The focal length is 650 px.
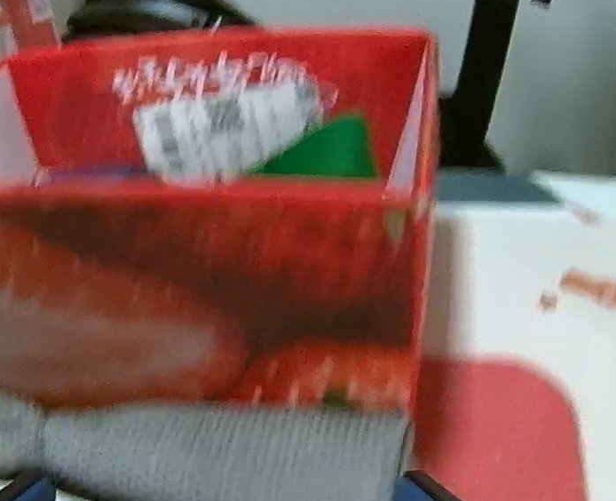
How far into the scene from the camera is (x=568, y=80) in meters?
1.176

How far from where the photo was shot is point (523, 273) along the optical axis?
0.386m

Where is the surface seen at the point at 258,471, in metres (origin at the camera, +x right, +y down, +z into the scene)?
(-0.016, 0.076, 0.221)

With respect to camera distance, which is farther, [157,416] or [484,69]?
[484,69]

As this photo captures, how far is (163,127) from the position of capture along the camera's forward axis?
1.459 ft

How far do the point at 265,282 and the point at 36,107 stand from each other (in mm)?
323

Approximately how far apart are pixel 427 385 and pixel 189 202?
0.159 m

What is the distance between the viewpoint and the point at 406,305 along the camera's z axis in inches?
8.40

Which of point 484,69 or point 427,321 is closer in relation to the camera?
point 427,321

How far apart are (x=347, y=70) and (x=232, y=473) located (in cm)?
26.6

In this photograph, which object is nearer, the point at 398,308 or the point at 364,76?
the point at 398,308

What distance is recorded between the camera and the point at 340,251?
0.207 meters

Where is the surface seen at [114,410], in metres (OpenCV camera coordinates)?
(-0.081, 0.067, 0.265)

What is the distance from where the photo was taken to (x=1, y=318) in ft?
0.841

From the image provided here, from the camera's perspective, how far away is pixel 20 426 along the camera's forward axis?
25.6 cm

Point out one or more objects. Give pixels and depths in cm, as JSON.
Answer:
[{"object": "red strawberry-printed box", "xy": [166, 290], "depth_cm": 23.0}, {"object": "grey knitted roll", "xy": [166, 459], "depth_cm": 22.9}]

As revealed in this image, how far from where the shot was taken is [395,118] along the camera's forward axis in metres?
0.410

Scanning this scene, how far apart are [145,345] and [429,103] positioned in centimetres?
15.4
